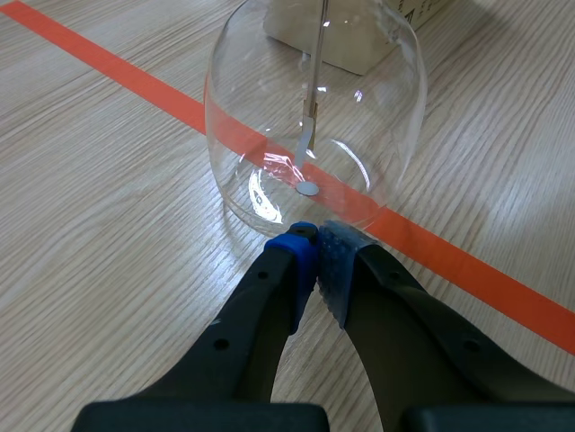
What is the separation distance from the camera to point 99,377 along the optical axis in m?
0.141

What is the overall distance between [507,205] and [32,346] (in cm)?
24.0

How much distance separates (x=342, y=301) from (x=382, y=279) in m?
0.024

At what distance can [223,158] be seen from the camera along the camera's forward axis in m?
0.200

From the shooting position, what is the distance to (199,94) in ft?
0.776

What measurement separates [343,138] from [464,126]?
3.20 inches

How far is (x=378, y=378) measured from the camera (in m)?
0.093

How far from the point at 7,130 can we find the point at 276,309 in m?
0.228

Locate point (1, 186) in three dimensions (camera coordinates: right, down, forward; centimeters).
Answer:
(-15.8, -2.0, 19.1)

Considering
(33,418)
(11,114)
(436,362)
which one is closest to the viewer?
(436,362)

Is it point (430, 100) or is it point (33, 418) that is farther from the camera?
point (430, 100)

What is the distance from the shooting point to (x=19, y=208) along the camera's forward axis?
18.3 centimetres

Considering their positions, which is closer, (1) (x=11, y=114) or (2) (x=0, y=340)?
(2) (x=0, y=340)

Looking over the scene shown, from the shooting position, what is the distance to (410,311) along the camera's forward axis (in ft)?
0.251

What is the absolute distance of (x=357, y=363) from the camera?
0.146 meters

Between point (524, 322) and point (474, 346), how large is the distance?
116 mm

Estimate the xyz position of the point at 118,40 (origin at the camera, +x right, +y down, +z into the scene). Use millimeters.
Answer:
(-133, -142, 270)

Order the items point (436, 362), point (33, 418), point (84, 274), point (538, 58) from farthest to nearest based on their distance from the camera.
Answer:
1. point (538, 58)
2. point (84, 274)
3. point (33, 418)
4. point (436, 362)

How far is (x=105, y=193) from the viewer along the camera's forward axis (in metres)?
0.189

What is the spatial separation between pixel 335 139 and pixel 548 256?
12.9 cm

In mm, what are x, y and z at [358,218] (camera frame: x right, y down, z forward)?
(35, -3, 182)

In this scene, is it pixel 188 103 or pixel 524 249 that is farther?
pixel 188 103

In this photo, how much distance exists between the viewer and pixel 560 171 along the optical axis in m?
0.208
